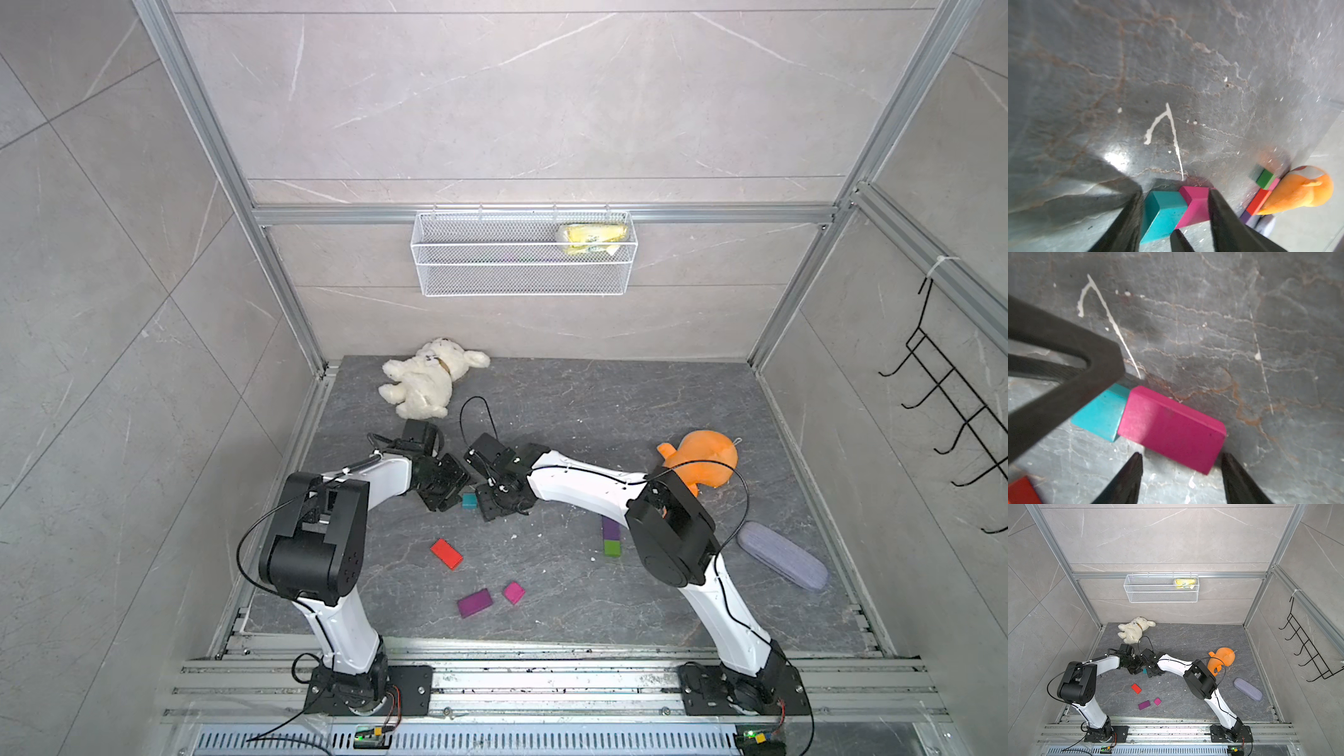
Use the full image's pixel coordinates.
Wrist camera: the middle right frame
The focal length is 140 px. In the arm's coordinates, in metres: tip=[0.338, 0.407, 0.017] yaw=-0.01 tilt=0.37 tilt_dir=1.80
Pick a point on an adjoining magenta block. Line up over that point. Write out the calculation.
Adjoining magenta block: pixel (1170, 429)
Going straight down, the gripper lands at: (1186, 458)
Error right in the picture ≈ -0.007 m
Error up in the picture ≈ 0.024 m
Picture right, in the arm's axes = (cos(yaw), sin(yaw)) = (cos(-0.01), sin(-0.01)) = (1.000, -0.010)
Picture up, in the arm's axes = (-sin(yaw), cos(yaw)) = (0.010, 1.000)
Move = error right × picture right + error up × picture up = -0.007 × (1.000, -0.010) + 0.024 × (0.010, 1.000) = (-0.007, 0.024) m
Target = tip + move = (0.338, 0.407) + (-0.007, 0.024) = (0.331, 0.431) m
Length of the move = √((-0.007)² + 0.024²) = 0.025 m
Lined up before moving (within 0.02 m)? 0.025 ≥ 0.02, so no
